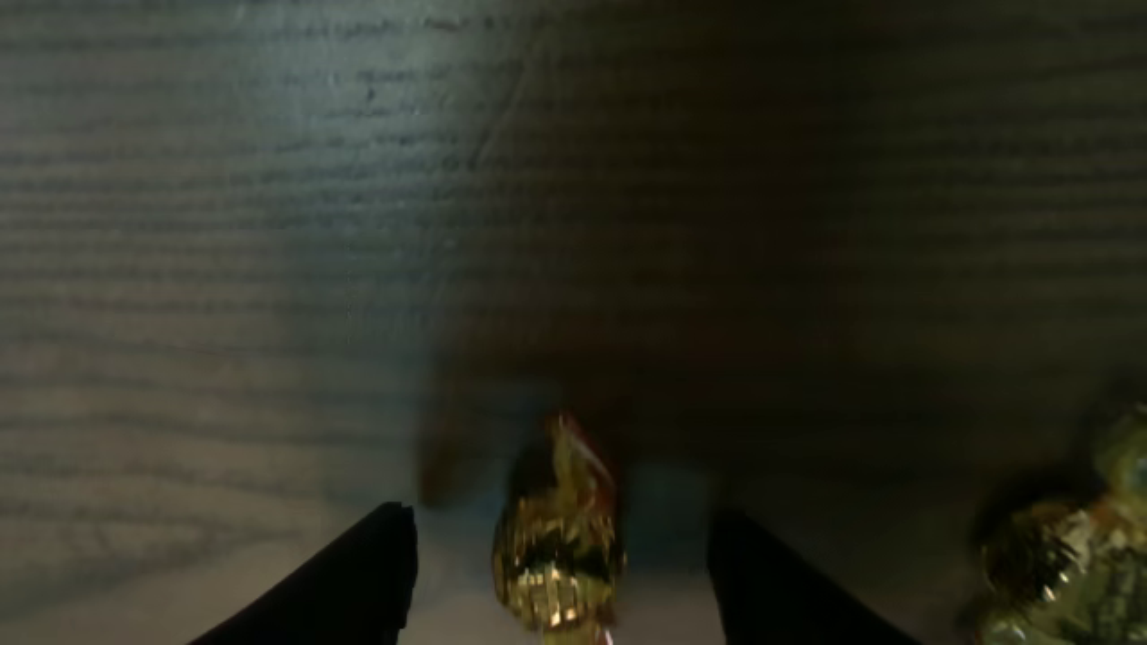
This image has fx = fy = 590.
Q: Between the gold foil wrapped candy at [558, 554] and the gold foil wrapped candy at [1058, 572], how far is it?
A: 7.7 cm.
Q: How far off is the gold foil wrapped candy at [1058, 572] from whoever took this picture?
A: 8.9 cm.
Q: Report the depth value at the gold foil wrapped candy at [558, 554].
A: 8.4 cm.
